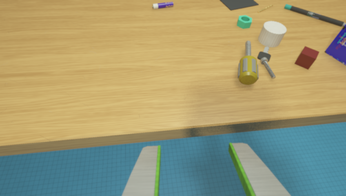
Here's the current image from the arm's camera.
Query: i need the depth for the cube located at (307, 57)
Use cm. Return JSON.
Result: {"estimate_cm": 34.6}
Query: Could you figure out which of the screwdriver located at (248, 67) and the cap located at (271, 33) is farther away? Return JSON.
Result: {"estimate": "cap"}
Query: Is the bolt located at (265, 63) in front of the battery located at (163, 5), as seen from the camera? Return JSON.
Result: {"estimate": true}
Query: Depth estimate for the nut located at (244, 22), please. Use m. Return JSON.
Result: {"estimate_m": 0.413}
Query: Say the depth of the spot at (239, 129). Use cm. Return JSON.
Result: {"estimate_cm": 30.1}
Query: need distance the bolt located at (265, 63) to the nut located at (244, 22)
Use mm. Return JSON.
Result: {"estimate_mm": 111}
